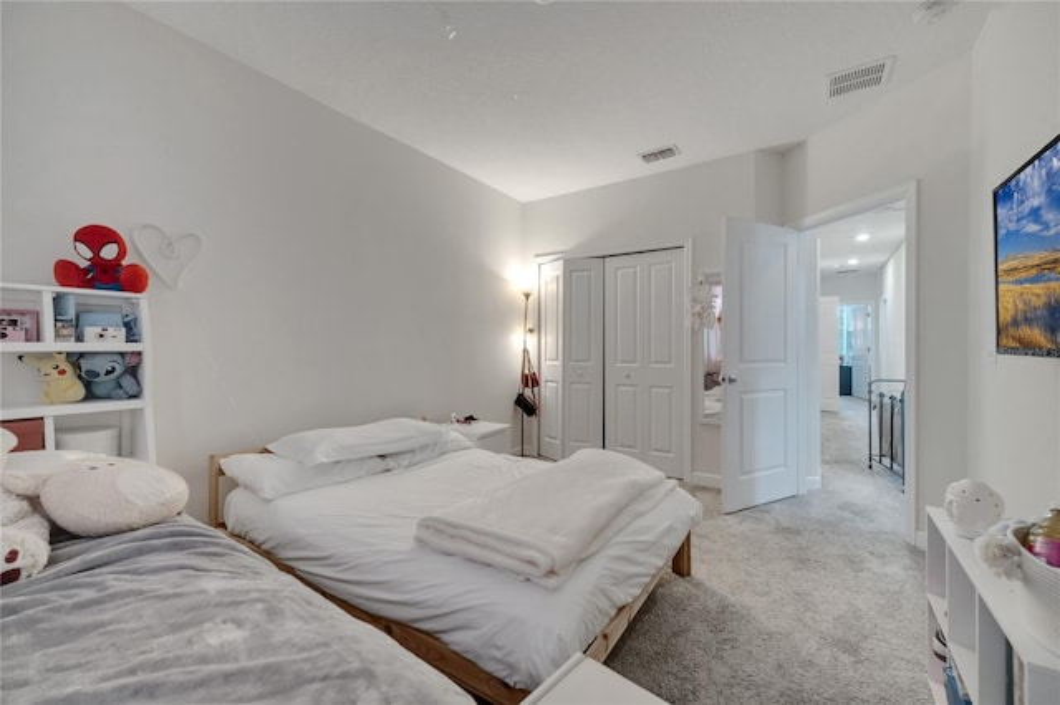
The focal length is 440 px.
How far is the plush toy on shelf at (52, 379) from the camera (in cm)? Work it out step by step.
Endpoints: (17, 356), (84, 398)
Real span ~ 30.5 cm
Apparent span = sqrt((84 - 17)**2 + (398 - 356)**2) = 79 px
Depth = focal length * real span / apparent span = 440 * 30.5 / 79 = 169.9 cm
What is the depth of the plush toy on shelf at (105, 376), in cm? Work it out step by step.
Endpoints: (68, 359), (141, 358)
Real span ~ 30.2 cm
Apparent span = sqrt((141 - 68)**2 + (359 - 358)**2) = 73 px
Depth = focal length * real span / apparent span = 440 * 30.2 / 73 = 182.0 cm
